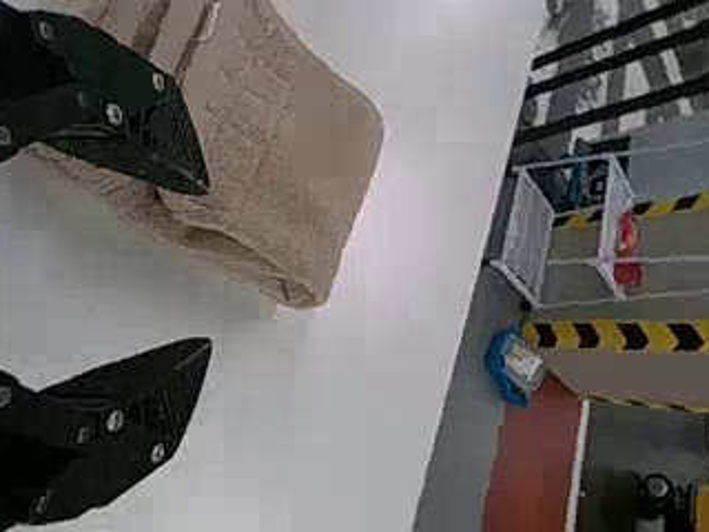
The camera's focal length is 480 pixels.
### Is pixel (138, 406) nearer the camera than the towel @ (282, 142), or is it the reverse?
pixel (138, 406)

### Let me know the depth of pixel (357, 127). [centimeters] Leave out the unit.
36.3

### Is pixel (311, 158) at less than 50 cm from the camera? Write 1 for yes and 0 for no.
1

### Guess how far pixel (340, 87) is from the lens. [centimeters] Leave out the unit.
35.9

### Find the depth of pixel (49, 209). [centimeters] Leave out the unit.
26.3

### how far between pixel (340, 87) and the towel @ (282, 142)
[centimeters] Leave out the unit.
8.1

